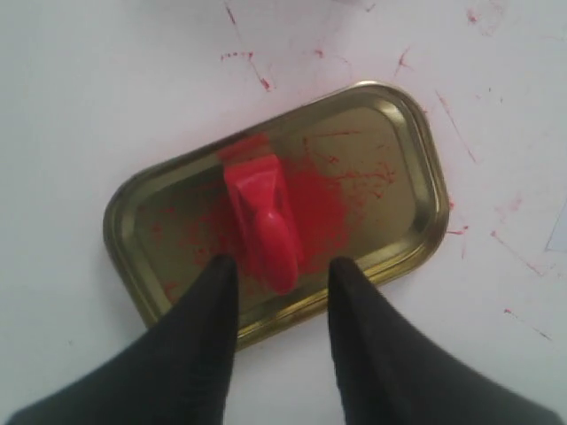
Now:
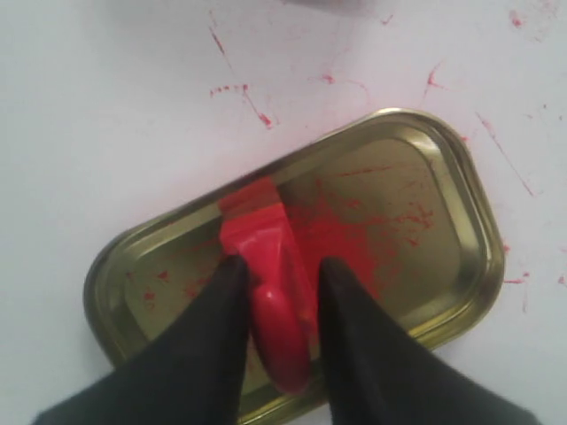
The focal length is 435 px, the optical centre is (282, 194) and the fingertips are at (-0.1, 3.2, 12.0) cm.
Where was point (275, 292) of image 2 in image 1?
[274, 213]
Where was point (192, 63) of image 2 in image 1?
[207, 30]
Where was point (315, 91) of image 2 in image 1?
[308, 63]
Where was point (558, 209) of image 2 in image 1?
[495, 175]
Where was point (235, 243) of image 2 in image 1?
[237, 181]
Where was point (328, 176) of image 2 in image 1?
[313, 135]
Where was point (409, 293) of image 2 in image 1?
[372, 237]
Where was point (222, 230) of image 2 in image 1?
[225, 173]
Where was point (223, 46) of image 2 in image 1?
[235, 18]
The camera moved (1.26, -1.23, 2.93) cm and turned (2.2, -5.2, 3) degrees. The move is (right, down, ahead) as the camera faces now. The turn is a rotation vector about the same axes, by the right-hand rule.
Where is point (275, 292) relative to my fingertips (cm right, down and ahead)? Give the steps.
Same point in image 1: (274, 213)
Lens distortion: small
Corrected for the turn = (274, 213) rotated by (-2.2, 5.2, -3) degrees = (315, 229)
Disparity in y = 229 - 292 = -63 px
Pixels from centre = 229 - 194 = 35 px
Depth = (focal length × move down - pixels from centre × move ahead) / disparity = (435 × (-1.23) - 35 × 2.93) / (-63) = (-535.05 - 102.55) / (-63) = -637.6 / (-63) = 10.1 cm
Right of the camera = (x - centre x) × depth / focal length = (275 - 282) × 10.1 / 435 = -0.2 cm
Down from the camera = (y - centre y) × depth / focal length = (292 - 194) × 10.1 / 435 = 2.3 cm
From the fingertips = (right, down, depth) - fingertips = (-0.2, 2.3, 10.1) - (-0.1, 3.2, 12.0) = (-0.1, -0.9, -1.9) cm
Between the fingers? maybe
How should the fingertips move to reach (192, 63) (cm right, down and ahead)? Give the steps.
Same point in image 1: (207, 30)
Lens distortion: small
Corrected for the turn = (207, 30) rotated by (-2.2, 5.2, -3) degrees = (240, 54)
Disparity in x = 240 - 192 = 48 px
Pixels from centre = 240 - 282 = -42 px
Depth = (focal length × move right - pixels from centre × move ahead) / disparity = (435 × 1.26 - (-42) × 2.93) / 48 = (548.1 - (-123.06)) / 48 = 671.16 / 48 = 14.0 cm
Right of the camera = (x - centre x) × depth / focal length = (192 - 282) × 14.0 / 435 = -2.9 cm
Down from the camera = (y - centre y) × depth / focal length = (63 - 194) × 14.0 / 435 = -4.2 cm
From the fingertips = (right, down, depth) - fingertips = (-2.9, -4.2, 14.0) - (-0.1, 3.2, 12.0) = (-2.8, -7.4, 2.0) cm
Between the fingers? no
